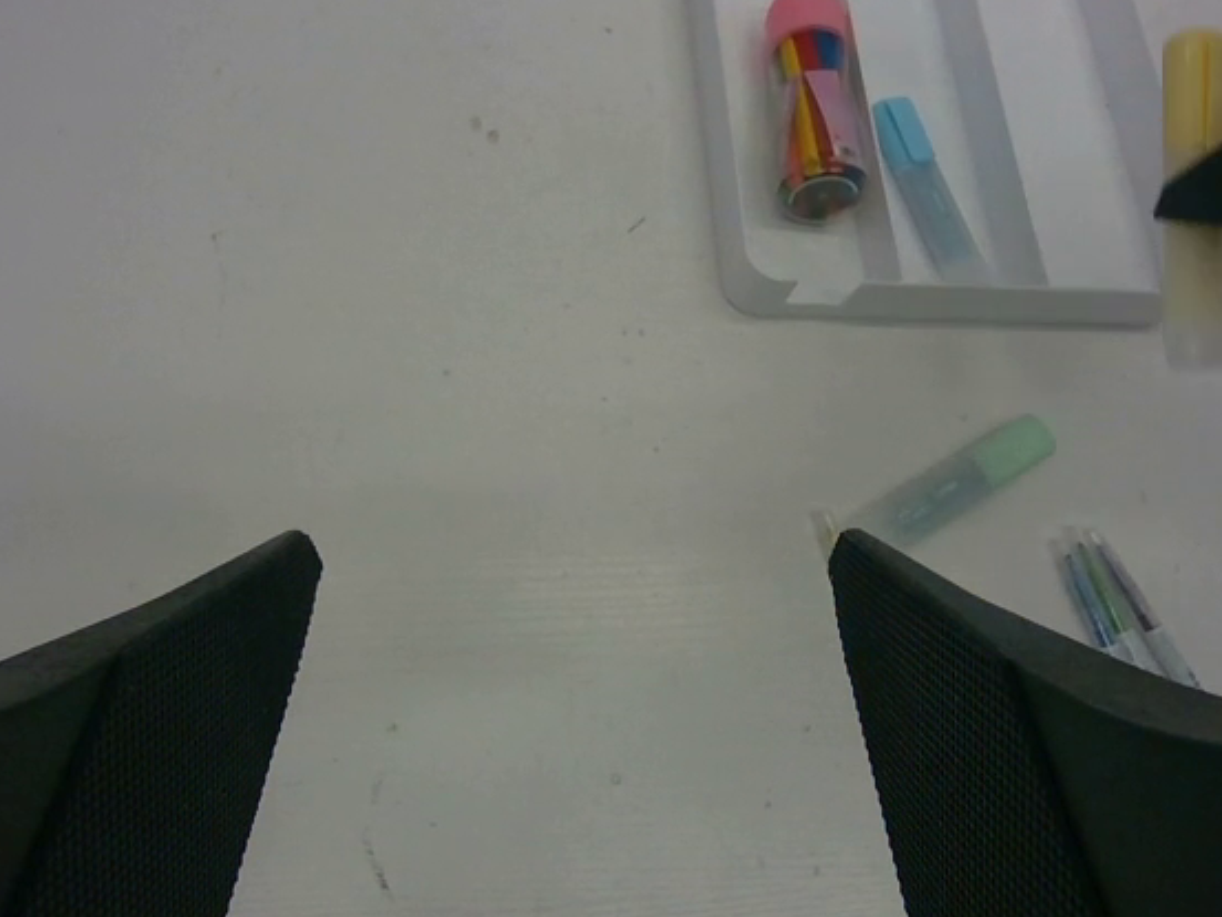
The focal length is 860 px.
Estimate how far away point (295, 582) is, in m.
0.143
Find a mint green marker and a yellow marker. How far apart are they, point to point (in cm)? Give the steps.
Mint green marker: at (922, 504), depth ≈ 41.0 cm
Yellow marker: at (1198, 58), depth ≈ 26.9 cm
Difference across the image ≈ 15.5 cm
Depth difference = 41.0 − 26.9 = 14.1 cm
Straight-line distance = √(difference across the image² + depth difference²) = √(15.5² + 14.1²) = 21.0 cm
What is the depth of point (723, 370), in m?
0.414
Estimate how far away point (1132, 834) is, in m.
0.062
